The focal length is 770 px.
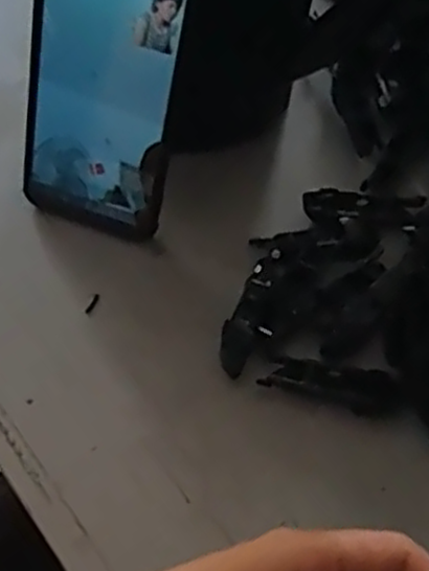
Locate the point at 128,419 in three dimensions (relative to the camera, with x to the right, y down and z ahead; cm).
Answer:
(-4.3, 6.7, 38.0)

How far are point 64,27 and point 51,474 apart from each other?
0.215 metres

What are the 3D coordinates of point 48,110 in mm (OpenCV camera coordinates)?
(-87, -92, 402)

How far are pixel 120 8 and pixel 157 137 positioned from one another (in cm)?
6.4

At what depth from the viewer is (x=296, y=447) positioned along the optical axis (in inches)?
14.80

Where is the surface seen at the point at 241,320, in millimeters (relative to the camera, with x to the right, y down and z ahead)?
(13, 18, 396)

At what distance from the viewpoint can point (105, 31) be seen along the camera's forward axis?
0.369 metres

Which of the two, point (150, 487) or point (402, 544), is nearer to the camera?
point (402, 544)

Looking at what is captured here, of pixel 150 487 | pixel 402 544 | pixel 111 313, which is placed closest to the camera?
pixel 402 544

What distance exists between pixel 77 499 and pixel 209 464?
6.5 cm

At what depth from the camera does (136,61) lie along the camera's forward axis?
0.373 meters

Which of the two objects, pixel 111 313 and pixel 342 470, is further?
pixel 111 313

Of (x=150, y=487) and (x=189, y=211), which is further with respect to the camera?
(x=189, y=211)

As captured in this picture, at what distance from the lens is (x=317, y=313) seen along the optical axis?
407mm

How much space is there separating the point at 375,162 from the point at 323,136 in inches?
1.45

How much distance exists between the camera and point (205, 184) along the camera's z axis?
0.453 m

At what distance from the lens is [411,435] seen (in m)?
0.383

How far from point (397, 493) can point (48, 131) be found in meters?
0.255

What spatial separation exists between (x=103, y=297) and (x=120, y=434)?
0.080 m

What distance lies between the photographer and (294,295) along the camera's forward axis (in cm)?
41.0

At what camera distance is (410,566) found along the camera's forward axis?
253mm

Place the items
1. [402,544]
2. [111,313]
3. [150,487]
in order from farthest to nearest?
[111,313], [150,487], [402,544]

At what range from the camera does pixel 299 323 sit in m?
0.402
